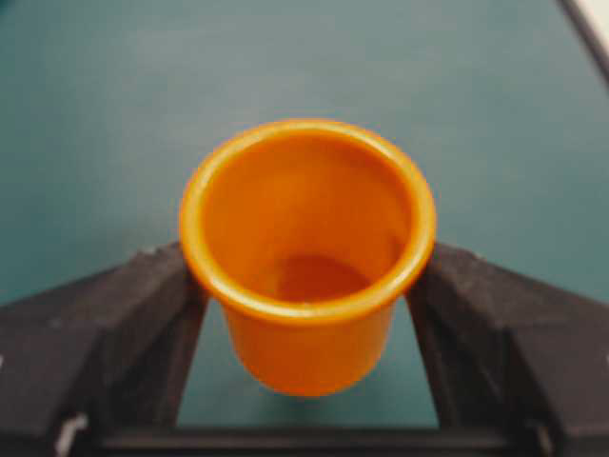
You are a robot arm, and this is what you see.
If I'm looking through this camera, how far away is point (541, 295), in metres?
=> 0.107 metres
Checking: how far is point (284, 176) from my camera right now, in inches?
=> 5.9 inches
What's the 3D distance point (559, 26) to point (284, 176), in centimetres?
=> 20.5 centimetres
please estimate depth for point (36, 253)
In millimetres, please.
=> 247 millimetres
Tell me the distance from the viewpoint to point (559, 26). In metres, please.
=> 0.286 metres
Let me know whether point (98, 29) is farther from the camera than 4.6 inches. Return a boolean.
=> True
